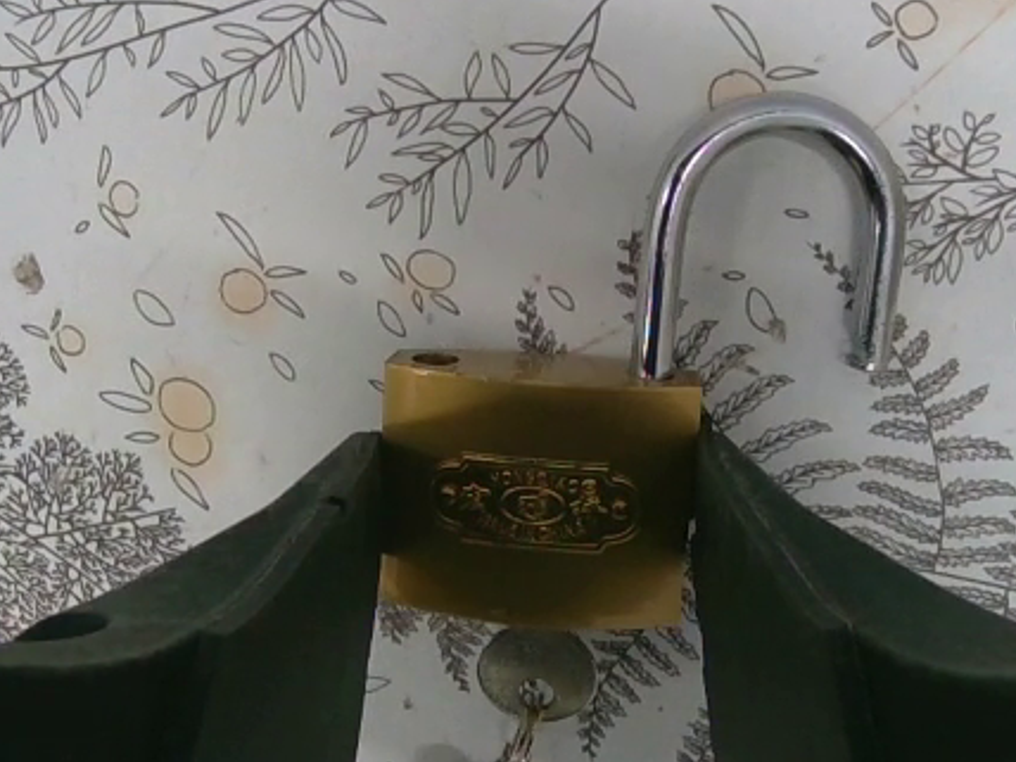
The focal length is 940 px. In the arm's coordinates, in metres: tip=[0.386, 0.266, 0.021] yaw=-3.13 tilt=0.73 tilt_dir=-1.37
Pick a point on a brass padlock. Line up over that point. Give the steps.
Brass padlock: at (540, 468)
Spot straight below the gripper: (540, 455)
Offset right in the image ≈ 0.002 m
Offset up in the image ≈ 0.002 m
Image right, in the arm's axes = (cos(yaw), sin(yaw)) = (cos(-3.13), sin(-3.13)) = (-1.000, -0.012)
Image up, in the arm's axes = (-sin(yaw), cos(yaw)) = (0.012, -1.000)
Move = offset right × image right + offset up × image up = 0.002 × (-1.000, -0.012) + 0.002 × (0.012, -1.000) = (-0.002, -0.002) m
Goal = tip + move = (0.386, 0.266) + (-0.002, -0.002) = (0.384, 0.264) m
Distance to move = √((-0.002)² + (-0.002)²) = 0.003 m
Lined up already (within 0.02 m)? 0.003 < 0.02, so yes
